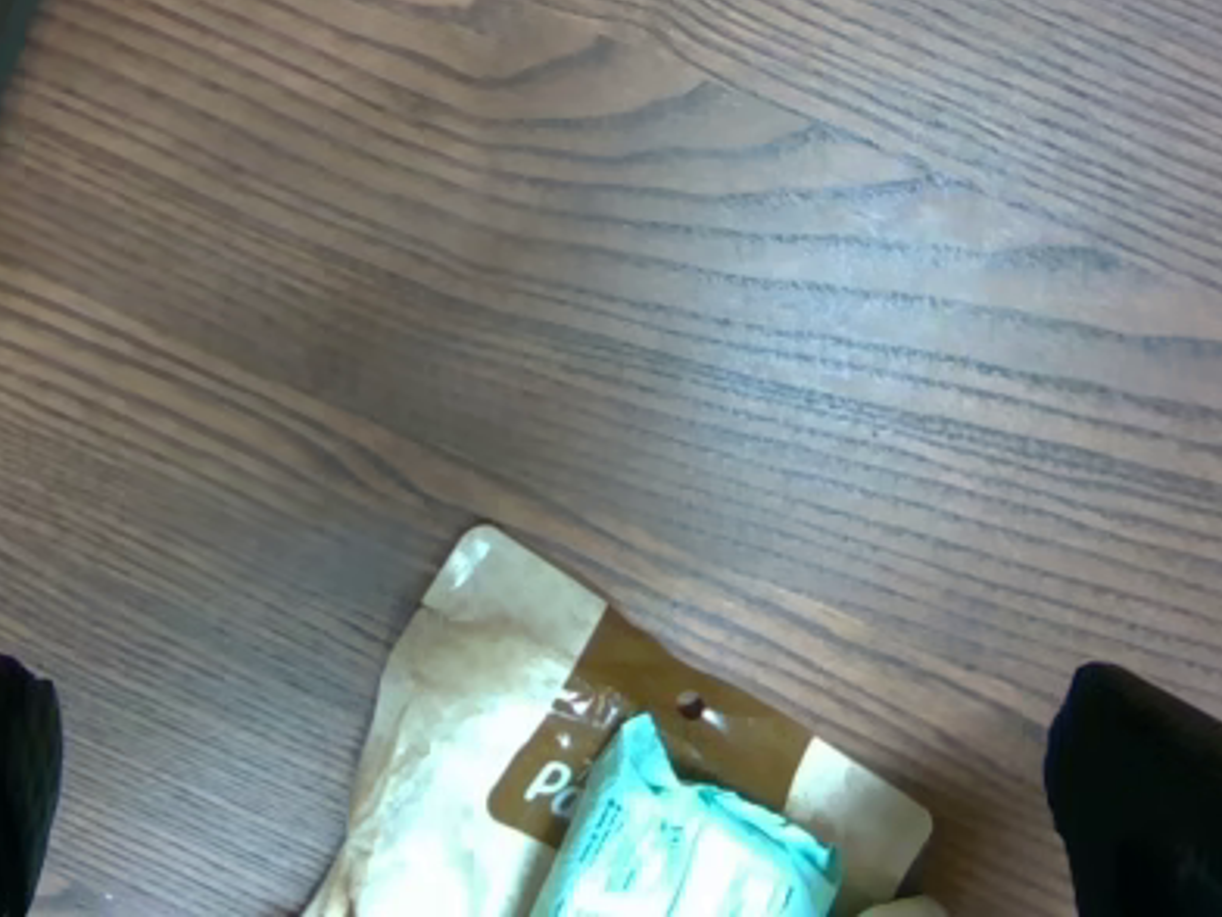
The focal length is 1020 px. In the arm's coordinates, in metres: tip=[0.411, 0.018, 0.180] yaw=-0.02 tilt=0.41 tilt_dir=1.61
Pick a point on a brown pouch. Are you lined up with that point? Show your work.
Brown pouch: pixel (528, 669)
Spot straight below the gripper: (546, 452)
Offset right in the picture ≈ -0.004 m
Offset up in the picture ≈ -0.055 m
Picture right, in the arm's axes = (cos(yaw), sin(yaw)) = (cos(-0.02), sin(-0.02)) = (1.000, -0.020)
Picture up, in the arm's axes = (-sin(yaw), cos(yaw)) = (0.020, 1.000)
Move = offset right × picture right + offset up × picture up = -0.004 × (1.000, -0.020) + (-0.055) × (0.020, 1.000) = (-0.005, -0.055) m
Goal = tip + move = (0.411, 0.018) + (-0.005, -0.055) = (0.406, -0.037) m
Distance to move = √((-0.005)² + (-0.055)²) = 0.055 m
Lined up (within 0.02 m)? 0.055 ≥ 0.02, so no
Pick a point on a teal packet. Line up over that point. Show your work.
Teal packet: pixel (681, 853)
Spot straight below the gripper: (546, 452)
Offset right in the picture ≈ 0.035 m
Offset up in the picture ≈ -0.094 m
Picture right, in the arm's axes = (cos(yaw), sin(yaw)) = (cos(-0.02), sin(-0.02)) = (1.000, -0.020)
Picture up, in the arm's axes = (-sin(yaw), cos(yaw)) = (0.020, 1.000)
Move = offset right × picture right + offset up × picture up = 0.035 × (1.000, -0.020) + (-0.094) × (0.020, 1.000) = (0.033, -0.095) m
Goal = tip + move = (0.411, 0.018) + (0.033, -0.095) = (0.444, -0.077) m
Distance to move = √(0.033² + (-0.095)²) = 0.101 m
Lined up before the move (within 0.02 m)? 0.101 ≥ 0.02, so no
